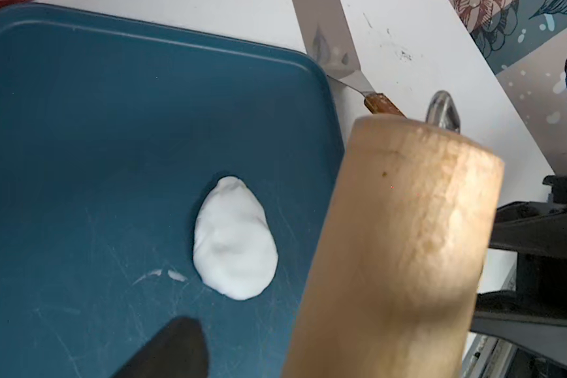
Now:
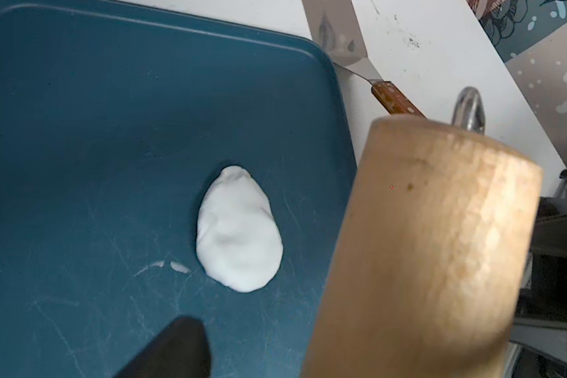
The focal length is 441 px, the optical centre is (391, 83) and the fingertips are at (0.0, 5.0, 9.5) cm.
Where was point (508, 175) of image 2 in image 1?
[469, 164]
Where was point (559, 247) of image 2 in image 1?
[539, 246]
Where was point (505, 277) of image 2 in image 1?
[467, 253]
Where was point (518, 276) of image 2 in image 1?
[480, 254]
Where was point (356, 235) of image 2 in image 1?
[338, 219]
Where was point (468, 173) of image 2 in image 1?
[434, 161]
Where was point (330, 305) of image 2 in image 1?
[315, 283]
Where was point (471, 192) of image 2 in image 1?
[437, 178]
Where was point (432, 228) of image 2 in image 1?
[403, 209]
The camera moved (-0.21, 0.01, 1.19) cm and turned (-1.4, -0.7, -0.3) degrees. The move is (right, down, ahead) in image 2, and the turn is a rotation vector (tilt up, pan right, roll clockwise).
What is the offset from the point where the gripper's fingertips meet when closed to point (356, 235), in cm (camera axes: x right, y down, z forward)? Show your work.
Same point in image 1: (338, 219)
Lens distortion: small, but non-square pixels can throw off triangulation
Estimated depth: about 8.8 cm
Right of the camera: about -0.7 cm
Down from the camera: about 2.8 cm
From the fingertips = (right, down, depth) - fingertips = (-0.7, 2.8, 8.8) - (0.0, 5.0, 9.5) = (-0.7, -2.2, -0.7) cm
Is that point where the fingertips would close? no
